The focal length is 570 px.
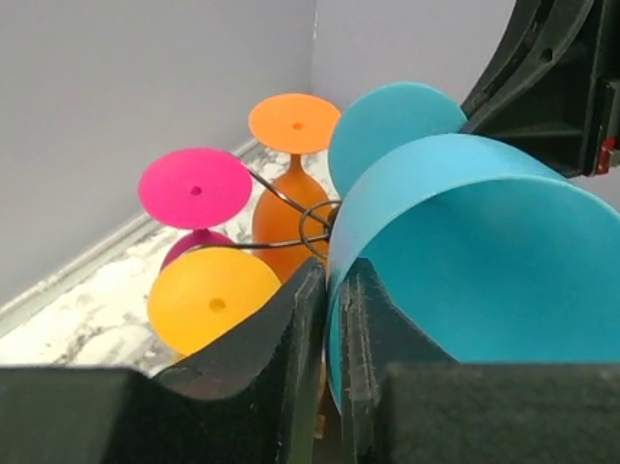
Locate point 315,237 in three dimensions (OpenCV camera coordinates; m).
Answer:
(0.004, 0.003, 0.408)

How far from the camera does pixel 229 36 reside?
0.804 metres

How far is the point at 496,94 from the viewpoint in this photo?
26.6 cm

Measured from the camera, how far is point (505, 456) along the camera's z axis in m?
0.032

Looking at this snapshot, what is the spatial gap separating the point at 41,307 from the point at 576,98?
665mm

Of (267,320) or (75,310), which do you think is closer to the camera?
(267,320)

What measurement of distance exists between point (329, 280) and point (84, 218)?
0.686 m

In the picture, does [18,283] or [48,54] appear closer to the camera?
[48,54]

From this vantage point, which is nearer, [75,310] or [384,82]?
[75,310]

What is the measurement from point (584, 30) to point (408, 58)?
2.181 feet

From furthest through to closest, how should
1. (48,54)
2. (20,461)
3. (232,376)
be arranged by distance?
1. (48,54)
2. (232,376)
3. (20,461)

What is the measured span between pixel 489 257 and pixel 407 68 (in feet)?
2.505

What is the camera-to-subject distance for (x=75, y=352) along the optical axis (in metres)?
0.682

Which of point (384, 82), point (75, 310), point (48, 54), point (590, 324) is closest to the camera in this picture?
point (590, 324)

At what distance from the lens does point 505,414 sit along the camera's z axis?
0.032 meters

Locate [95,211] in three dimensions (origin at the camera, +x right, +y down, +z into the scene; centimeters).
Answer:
(-28.0, -2.8, 77.0)

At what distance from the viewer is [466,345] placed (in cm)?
18.8

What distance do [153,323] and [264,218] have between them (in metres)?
0.206

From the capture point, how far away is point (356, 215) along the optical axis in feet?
0.487

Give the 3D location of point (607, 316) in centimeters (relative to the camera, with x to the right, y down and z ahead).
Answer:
(8.3, 2.4, 15.3)

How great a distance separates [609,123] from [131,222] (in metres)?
0.687

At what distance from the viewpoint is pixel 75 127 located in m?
0.674

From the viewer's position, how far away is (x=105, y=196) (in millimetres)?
771
